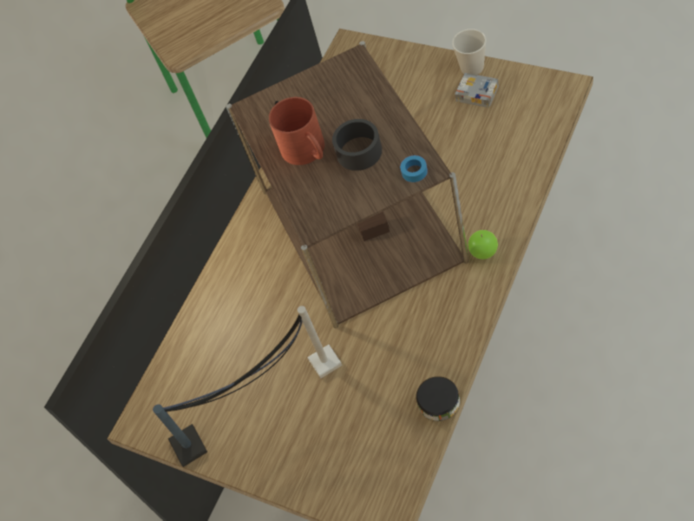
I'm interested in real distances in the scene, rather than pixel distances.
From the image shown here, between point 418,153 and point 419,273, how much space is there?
319 millimetres

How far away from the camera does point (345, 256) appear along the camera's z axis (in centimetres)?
225.1

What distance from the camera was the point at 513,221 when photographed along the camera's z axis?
87.70 inches

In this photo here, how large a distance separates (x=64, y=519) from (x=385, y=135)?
166.4 cm

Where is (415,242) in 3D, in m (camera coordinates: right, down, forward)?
(0.151, -0.039, 2.237)

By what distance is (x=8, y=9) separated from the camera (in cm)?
427.7

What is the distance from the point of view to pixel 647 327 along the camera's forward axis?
296.2 centimetres

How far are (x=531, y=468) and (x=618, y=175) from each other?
103.2cm

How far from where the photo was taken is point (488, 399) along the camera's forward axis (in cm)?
293.4

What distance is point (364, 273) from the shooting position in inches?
87.36

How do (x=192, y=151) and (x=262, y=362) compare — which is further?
(x=192, y=151)

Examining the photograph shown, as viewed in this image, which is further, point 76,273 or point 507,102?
point 76,273

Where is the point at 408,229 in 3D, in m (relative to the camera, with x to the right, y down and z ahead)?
(0.137, -0.069, 2.259)

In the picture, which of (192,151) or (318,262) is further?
(192,151)

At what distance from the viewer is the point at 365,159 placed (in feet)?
6.430

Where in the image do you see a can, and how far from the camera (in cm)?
(437, 398), 199.8 cm

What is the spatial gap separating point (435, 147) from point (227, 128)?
0.501 metres

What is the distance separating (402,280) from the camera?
2190 mm
